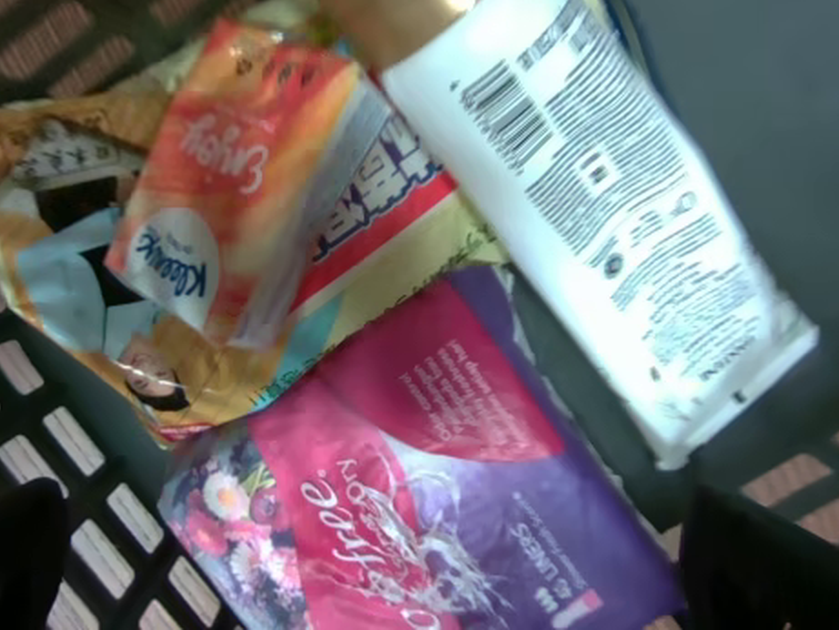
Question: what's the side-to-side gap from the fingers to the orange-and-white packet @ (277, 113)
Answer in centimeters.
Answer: The left/right displacement of the orange-and-white packet @ (277, 113) relative to the tool tip is 2 centimeters to the left.

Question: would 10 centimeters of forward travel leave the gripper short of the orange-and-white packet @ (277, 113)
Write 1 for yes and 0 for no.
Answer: 0

